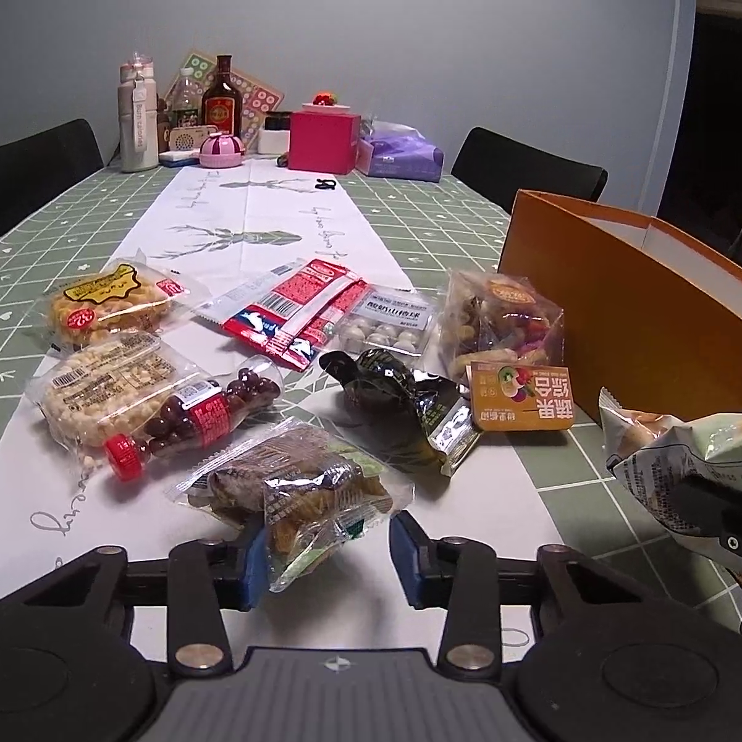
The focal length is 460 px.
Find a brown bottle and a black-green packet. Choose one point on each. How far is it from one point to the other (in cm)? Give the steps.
Brown bottle: at (222, 101), depth ~ 89.0 cm
Black-green packet: at (414, 416), depth ~ 23.2 cm
Gap in the image plane ~ 80.8 cm
Depth gap = 89.0 - 23.2 = 65.8 cm
Total distance = sqrt(gap in the image plane**2 + depth gap**2) = sqrt(80.8**2 + 65.8**2) = 104.2 cm
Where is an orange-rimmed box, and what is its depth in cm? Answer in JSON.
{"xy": [668, 324], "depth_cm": 21.1}
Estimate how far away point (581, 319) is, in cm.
27.4
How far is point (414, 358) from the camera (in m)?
0.308
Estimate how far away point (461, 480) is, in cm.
23.3
